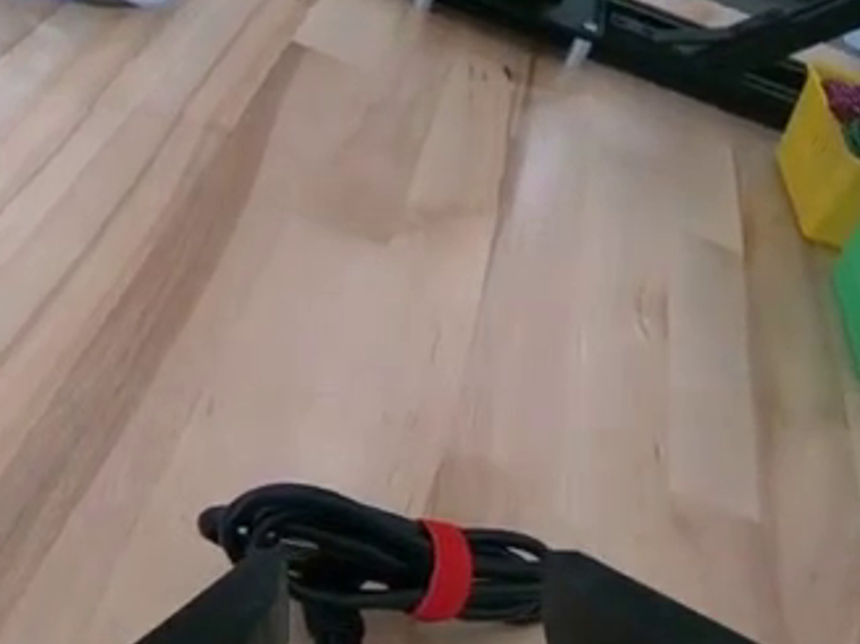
gripper advance to level with the red strap: 127mm
L/R offset to the red strap: 18mm to the right
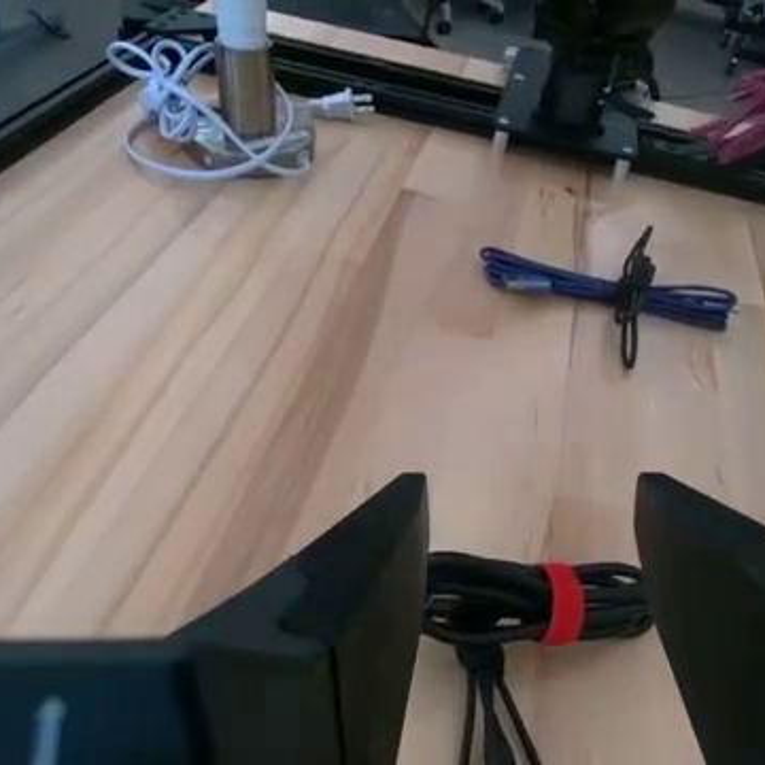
gripper advance to level with the red strap: 122mm
L/R offset to the red strap: 24mm to the right
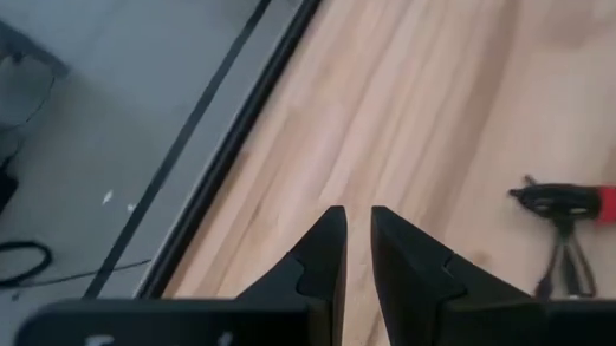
gripper advance to level with the red strap: 179mm
L/R offset to the red strap: 219mm to the right
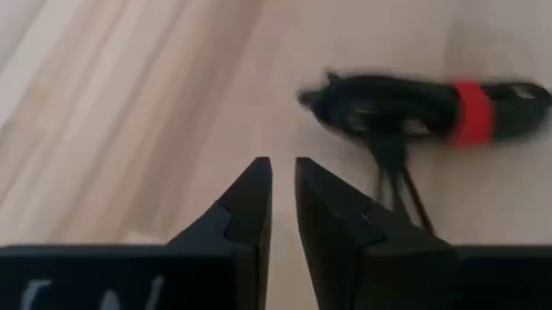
gripper advance to level with the red strap: 45mm
L/R offset to the red strap: 85mm to the right
